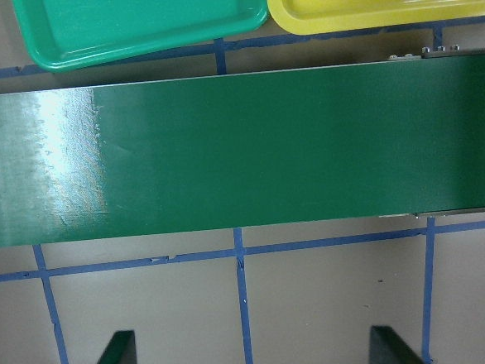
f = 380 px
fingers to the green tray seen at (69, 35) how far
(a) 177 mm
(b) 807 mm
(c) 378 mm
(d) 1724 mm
c
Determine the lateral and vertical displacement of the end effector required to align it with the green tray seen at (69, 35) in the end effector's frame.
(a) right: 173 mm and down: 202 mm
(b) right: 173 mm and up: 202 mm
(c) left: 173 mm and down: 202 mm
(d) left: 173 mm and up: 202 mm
d
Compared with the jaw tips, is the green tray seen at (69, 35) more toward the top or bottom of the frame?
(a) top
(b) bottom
a
